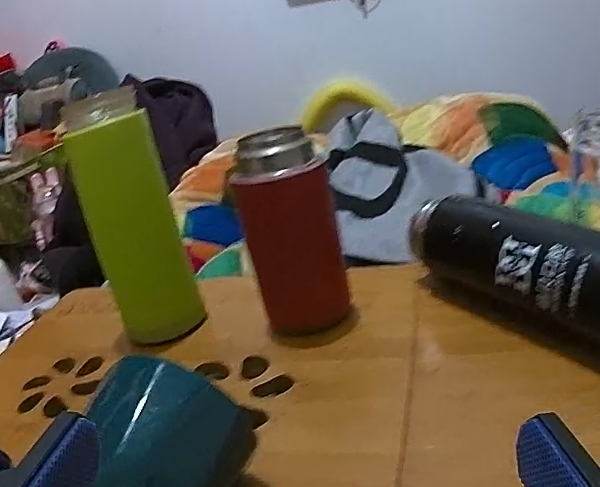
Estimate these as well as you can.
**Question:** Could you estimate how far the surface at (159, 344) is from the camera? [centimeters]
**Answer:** Somewhere near 35.1 centimeters.

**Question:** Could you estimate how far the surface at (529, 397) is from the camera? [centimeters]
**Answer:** Somewhere near 22.5 centimeters.

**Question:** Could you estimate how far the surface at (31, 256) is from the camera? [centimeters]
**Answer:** Somewhere near 185.5 centimeters.

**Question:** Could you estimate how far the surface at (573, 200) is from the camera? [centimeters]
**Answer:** Somewhere near 28.4 centimeters.

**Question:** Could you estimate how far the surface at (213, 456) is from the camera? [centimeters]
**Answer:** Somewhere near 17.3 centimeters.

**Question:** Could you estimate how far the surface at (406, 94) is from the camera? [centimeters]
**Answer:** Somewhere near 172.6 centimeters.

